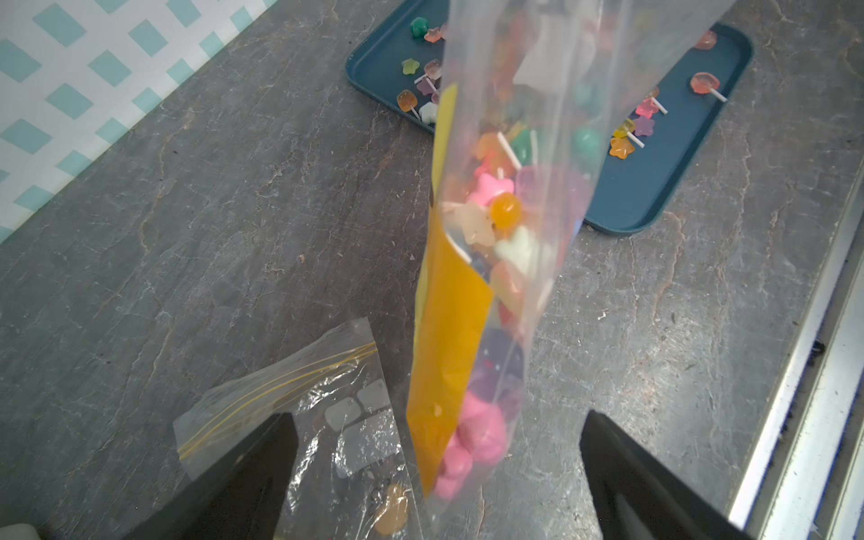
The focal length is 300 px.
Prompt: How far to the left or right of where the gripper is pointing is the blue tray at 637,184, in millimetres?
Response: right 183 millimetres

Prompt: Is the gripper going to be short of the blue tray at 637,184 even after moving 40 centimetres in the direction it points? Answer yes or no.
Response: no

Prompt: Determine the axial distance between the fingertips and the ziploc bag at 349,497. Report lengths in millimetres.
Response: approximately 64 millimetres

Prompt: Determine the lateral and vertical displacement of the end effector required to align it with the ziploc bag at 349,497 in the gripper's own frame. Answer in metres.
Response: left 0.065 metres / down 0.160 metres

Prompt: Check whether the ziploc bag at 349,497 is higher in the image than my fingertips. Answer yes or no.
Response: no

